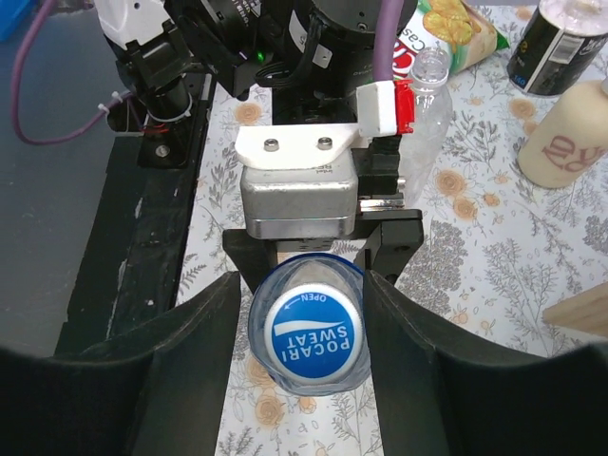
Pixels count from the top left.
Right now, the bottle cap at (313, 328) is 4.3 cm from the gripper tips.
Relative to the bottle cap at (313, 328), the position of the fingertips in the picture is higher.
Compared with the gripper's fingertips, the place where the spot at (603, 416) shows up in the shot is lower.
